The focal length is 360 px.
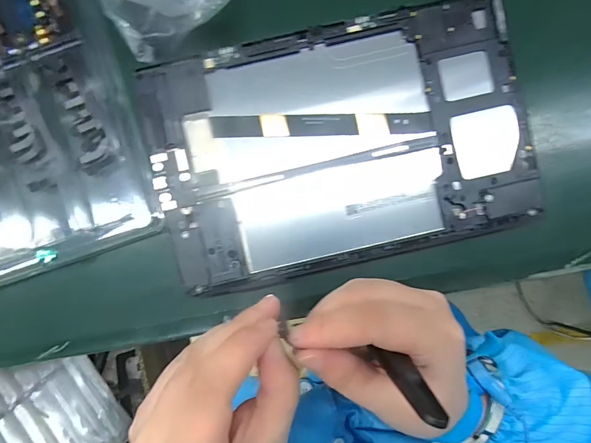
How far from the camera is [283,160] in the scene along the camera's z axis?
0.234 meters

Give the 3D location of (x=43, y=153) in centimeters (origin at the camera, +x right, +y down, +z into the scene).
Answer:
(-17.5, -4.7, 25.6)

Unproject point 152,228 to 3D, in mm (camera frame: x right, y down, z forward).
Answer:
(-101, 5, 254)

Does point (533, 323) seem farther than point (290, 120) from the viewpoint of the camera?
Yes

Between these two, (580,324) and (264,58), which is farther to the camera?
(580,324)

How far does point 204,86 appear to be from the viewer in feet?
0.774

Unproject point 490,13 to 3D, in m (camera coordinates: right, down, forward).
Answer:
(0.126, -0.134, 0.233)

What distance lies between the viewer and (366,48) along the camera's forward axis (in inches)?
9.27

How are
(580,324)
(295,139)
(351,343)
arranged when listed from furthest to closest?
(580,324)
(295,139)
(351,343)

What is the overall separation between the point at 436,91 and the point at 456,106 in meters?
0.016

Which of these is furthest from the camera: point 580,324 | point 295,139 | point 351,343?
point 580,324

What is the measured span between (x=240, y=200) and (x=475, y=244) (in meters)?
0.165

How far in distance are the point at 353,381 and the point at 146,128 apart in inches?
7.62

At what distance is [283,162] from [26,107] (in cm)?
18.3

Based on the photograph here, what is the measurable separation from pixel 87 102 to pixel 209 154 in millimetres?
96

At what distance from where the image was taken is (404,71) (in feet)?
0.769

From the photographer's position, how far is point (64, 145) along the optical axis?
25.6cm

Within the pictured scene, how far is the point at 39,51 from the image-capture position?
0.249 m

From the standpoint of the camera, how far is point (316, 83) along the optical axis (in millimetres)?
236

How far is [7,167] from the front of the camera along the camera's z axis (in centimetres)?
25.2

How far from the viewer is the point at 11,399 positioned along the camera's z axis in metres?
0.527

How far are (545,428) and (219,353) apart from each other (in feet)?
0.687
